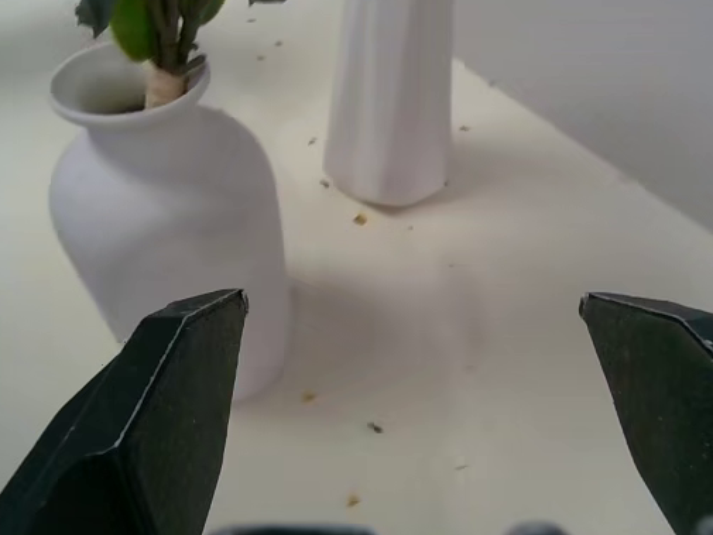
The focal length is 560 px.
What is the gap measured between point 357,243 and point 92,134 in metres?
0.166

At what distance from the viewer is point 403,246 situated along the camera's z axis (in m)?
0.305

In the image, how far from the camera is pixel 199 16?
15.6 cm

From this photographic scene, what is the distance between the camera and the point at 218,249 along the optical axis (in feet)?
0.590

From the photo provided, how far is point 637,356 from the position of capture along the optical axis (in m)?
0.085

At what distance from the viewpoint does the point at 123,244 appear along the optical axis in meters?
0.171

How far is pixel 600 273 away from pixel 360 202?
0.453 ft

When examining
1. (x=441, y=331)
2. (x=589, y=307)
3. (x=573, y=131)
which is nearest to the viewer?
(x=589, y=307)

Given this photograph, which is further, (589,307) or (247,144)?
(247,144)

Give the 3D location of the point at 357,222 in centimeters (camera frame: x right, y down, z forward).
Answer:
(0.1, -2.6, 31.9)

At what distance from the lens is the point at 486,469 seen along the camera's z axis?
0.225m

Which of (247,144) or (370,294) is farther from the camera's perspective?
(370,294)

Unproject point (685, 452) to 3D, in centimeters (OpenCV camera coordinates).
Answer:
(4.4, 2.5, 7.3)

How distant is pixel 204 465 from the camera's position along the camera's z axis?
0.259ft

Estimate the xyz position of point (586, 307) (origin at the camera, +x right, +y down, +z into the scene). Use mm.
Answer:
(44, 7, 105)

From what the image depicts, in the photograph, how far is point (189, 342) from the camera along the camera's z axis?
0.250ft

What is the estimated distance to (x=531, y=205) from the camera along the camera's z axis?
33.0 cm

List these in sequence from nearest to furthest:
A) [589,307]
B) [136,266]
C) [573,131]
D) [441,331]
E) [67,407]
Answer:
1. [67,407]
2. [589,307]
3. [136,266]
4. [441,331]
5. [573,131]

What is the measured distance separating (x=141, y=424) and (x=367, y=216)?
0.264 metres

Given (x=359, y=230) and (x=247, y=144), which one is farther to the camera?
(x=359, y=230)

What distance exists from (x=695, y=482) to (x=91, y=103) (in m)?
0.178

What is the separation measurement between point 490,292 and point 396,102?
0.354 ft

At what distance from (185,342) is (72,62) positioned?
0.135 m
